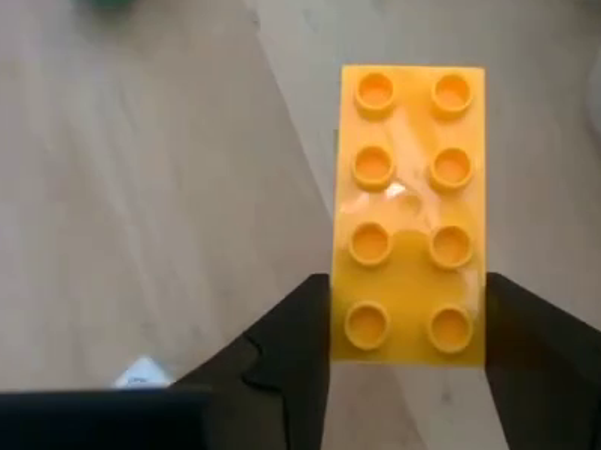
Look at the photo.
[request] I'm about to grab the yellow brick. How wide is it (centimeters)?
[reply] 3.0
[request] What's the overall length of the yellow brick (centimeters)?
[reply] 6.1
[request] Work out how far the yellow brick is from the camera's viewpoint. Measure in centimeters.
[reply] 9.7
